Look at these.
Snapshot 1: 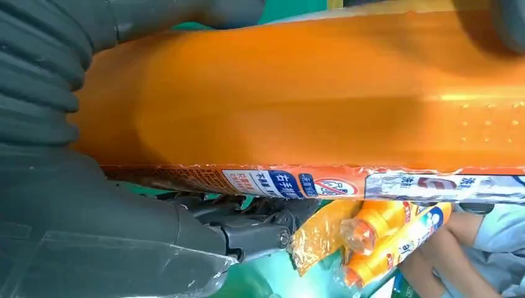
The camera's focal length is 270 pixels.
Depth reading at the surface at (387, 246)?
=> Maybe 49.0 cm.
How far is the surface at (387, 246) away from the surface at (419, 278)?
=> approx 30.4 cm
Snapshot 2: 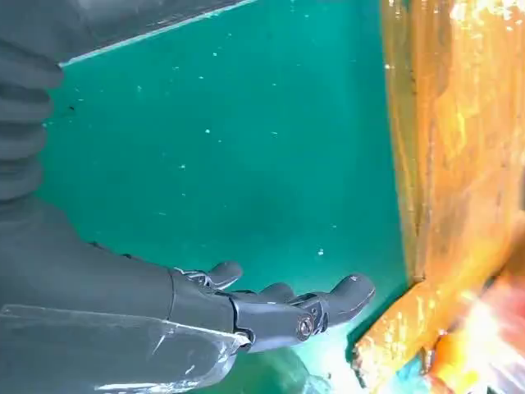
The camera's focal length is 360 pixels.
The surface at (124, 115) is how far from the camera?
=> Somewhere near 19.0 cm.
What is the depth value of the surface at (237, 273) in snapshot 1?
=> The surface at (237, 273) in snapshot 1 sits about 37.4 cm away.
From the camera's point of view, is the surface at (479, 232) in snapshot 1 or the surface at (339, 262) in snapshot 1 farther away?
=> Farther: the surface at (479, 232) in snapshot 1
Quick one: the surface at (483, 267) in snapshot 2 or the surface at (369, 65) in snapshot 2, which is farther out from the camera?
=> The surface at (483, 267) in snapshot 2 is further away.
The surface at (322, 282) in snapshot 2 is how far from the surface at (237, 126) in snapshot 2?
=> roughly 17.6 cm
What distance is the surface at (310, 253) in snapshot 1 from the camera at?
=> 43.9 cm or so.
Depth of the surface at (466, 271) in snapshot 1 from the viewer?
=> Estimated at 60.1 cm.
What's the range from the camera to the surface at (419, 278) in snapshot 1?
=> It's 68.5 cm away.
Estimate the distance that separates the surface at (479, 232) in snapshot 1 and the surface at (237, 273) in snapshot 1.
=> They're about 61.2 cm apart.
